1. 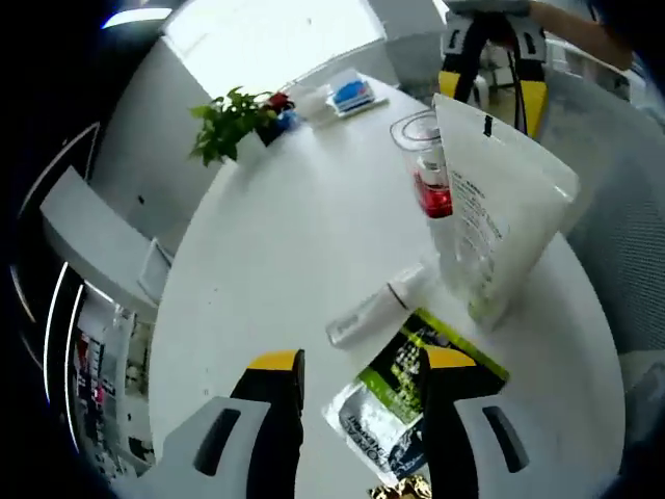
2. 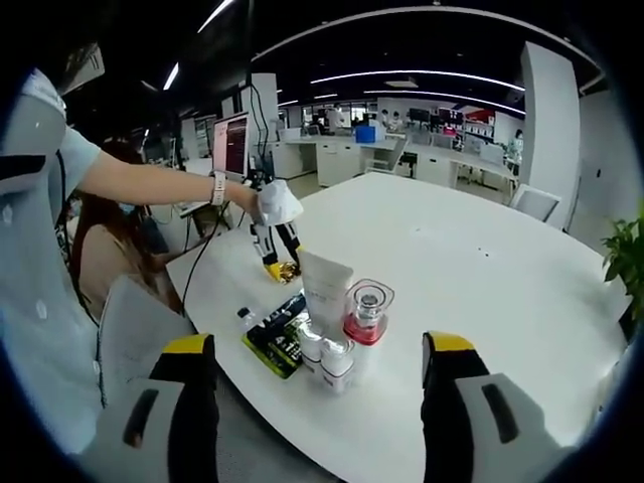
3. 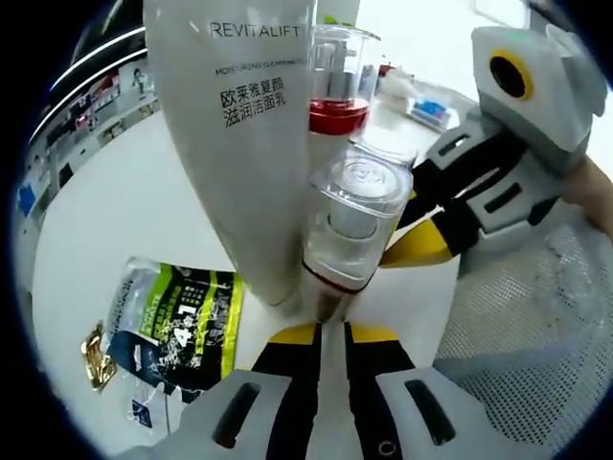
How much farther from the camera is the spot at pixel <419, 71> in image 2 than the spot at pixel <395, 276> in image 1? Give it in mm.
2771 mm
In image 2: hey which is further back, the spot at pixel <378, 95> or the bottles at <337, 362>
the spot at pixel <378, 95>
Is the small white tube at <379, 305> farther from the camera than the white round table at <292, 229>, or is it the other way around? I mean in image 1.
the white round table
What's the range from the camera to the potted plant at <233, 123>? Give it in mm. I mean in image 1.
595 mm
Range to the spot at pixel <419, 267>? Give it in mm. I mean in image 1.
235 mm
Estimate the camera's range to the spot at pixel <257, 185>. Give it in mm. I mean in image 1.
618 mm
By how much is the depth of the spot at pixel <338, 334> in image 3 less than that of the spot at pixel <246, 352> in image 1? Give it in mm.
152 mm
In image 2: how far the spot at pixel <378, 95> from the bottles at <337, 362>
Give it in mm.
6239 mm
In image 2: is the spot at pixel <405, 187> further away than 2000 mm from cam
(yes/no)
no
